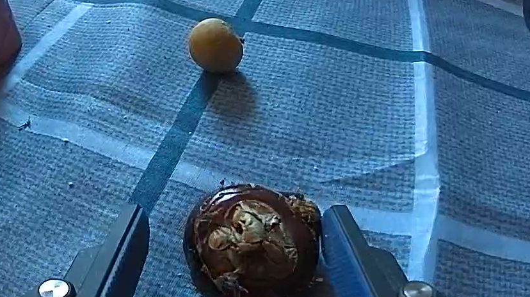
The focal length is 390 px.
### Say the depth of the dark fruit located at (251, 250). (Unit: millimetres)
I'd estimate 107 mm.

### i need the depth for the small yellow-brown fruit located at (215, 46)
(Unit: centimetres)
It's 18.1 cm away.

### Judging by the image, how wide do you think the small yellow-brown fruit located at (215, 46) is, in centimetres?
That'd be about 2.7 cm.

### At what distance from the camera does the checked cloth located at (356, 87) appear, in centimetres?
It's 18.5 cm away.

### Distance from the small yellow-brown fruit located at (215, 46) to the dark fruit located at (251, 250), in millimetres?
Approximately 102 mm.

